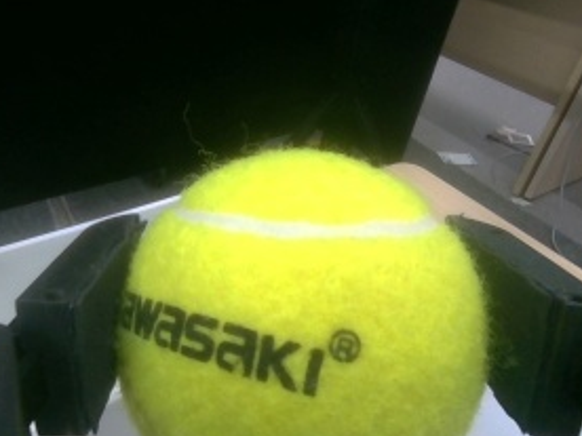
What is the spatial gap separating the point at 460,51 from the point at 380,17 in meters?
0.62

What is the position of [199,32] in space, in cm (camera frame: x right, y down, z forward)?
(-22.9, -46.1, 111.5)

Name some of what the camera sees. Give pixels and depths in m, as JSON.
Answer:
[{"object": "ball", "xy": [300, 312], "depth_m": 0.056}]

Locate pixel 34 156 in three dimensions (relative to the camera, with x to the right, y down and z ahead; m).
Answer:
(-0.639, -0.152, 1.086)

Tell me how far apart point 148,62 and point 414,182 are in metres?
0.84

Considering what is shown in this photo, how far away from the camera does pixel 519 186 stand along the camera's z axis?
5.479ft

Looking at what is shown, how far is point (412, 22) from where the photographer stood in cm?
118.5

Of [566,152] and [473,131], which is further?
[473,131]

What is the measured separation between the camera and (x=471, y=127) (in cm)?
209.6

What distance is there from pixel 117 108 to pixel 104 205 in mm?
340

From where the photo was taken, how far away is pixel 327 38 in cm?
132.2

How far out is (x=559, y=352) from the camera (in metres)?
0.07

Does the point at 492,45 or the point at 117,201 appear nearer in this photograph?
the point at 117,201

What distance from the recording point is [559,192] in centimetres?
175.2

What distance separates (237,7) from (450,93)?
5.084 feet

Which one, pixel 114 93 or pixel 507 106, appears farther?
pixel 507 106

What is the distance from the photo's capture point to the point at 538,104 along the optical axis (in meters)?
2.32

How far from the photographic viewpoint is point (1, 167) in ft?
3.46
